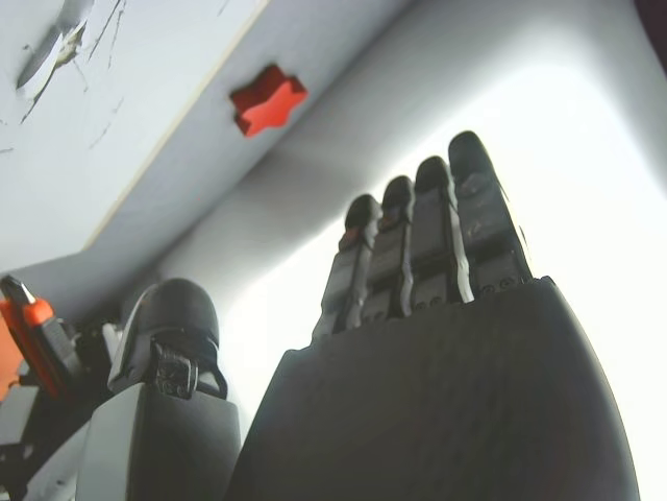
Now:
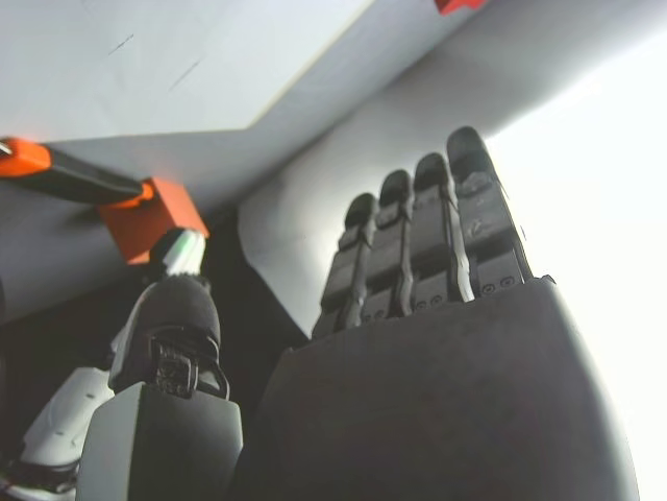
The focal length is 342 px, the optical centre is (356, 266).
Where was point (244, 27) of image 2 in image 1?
[23, 192]
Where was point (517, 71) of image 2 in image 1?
[342, 166]
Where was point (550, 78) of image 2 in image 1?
[368, 170]
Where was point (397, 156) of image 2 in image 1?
[261, 242]
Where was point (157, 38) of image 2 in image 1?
out of view
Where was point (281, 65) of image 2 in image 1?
[92, 202]
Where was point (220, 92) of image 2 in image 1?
[28, 236]
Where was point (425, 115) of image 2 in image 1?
[278, 205]
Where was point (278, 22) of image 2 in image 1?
[63, 179]
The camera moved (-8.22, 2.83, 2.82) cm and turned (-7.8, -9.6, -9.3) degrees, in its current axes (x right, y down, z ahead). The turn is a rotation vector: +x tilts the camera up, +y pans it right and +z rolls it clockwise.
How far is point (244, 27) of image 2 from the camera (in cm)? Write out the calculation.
Match in image 1: (23, 192)
Lens distortion: small
Without the rotation = (23, 192) rotated by (7.8, 9.6, 9.3) degrees = (125, 110)
Disparity in x = 125 - 244 = -119 px
Pixels from centre = 125 - 356 = -231 px
Depth = (focal length × move right - pixels from centre × move ahead) / disparity = (342 × (-8.22) - (-231) × 2.82) / (-119) = (-2811.24 - (-651.42)) / (-119) = -2159.82 / (-119) = 18.1 cm
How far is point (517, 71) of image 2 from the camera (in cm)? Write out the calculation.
Match in image 1: (342, 166)
Lens distortion: small
Without the rotation = (342, 166) rotated by (7.8, 9.6, 9.3) degrees = (422, 115)
Disparity in x = 422 - 517 = -95 px
Pixels from centre = 422 - 356 = 66 px
Depth = (focal length × move right - pixels from centre × move ahead) / disparity = (342 × (-8.22) - 66 × 2.82) / (-95) = (-2811.24 - 186.12) / (-95) = -2997.36 / (-95) = 31.6 cm
